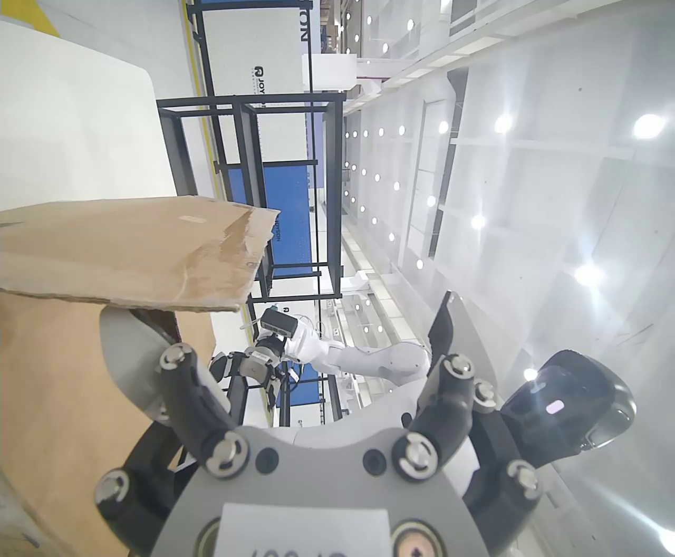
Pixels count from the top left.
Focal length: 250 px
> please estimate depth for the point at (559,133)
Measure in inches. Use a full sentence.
The point at (559,133) appears at a camera distance of 120.1 in.
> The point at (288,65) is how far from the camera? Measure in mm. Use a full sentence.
The point at (288,65) appears at a camera distance of 2413 mm.
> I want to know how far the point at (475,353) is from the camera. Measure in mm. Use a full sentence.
Seen from the camera, the point at (475,353) lies at a depth of 91 mm.
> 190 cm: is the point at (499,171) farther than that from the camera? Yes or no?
yes
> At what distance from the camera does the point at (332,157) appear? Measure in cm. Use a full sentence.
The depth of the point at (332,157) is 94.9 cm.
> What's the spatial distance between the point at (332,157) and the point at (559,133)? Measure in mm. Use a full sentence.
Taking depth into account, the point at (332,157) and the point at (559,133) are 4007 mm apart.
